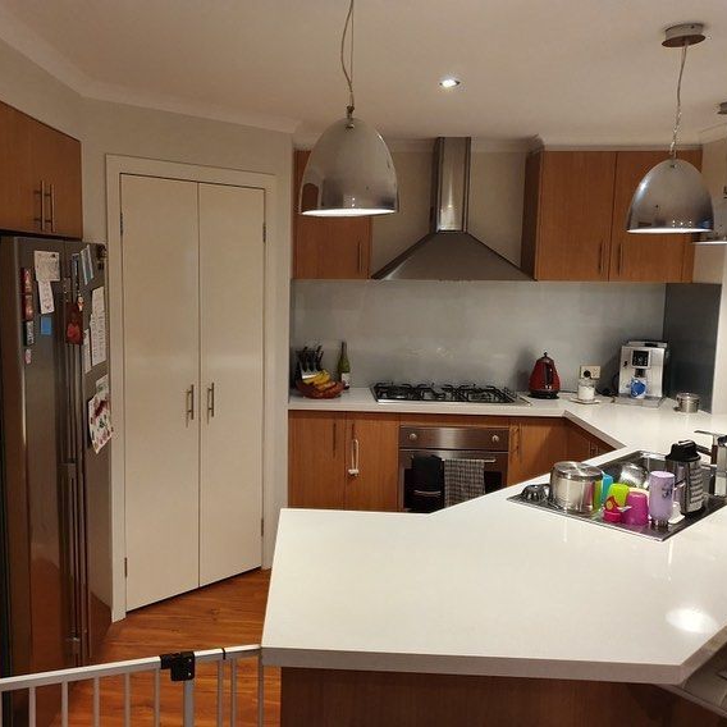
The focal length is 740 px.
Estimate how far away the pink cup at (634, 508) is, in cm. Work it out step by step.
Edges: (635, 489), (635, 527)
Real span ≈ 11.3 cm
Span in the image = 527 - 489 = 38 px
Depth = focal length × real span / span in the image = 740 × 11.3 / 38 = 220.1 cm
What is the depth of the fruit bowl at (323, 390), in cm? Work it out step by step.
Edges: (297, 390), (344, 388)
Real span ≈ 27.0 cm
Span in the image = √((344 - 297)² + (390 - 388)²) = 47 px
Depth = focal length × real span / span in the image = 740 × 27.0 / 47 = 425.1 cm
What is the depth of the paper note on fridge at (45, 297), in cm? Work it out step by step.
Edges: (44, 281), (47, 313)
Real span ≈ 10.7 cm
Span in the image = √((47 - 44)² + (313 - 281)²) = 32 px
Depth = focal length × real span / span in the image = 740 × 10.7 / 32 = 247.4 cm
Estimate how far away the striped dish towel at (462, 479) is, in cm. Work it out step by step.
Edges: (458, 458), (458, 504)
Real span ≈ 25.6 cm
Span in the image = 504 - 458 = 46 px
Depth = focal length × real span / span in the image = 740 × 25.6 / 46 = 411.8 cm
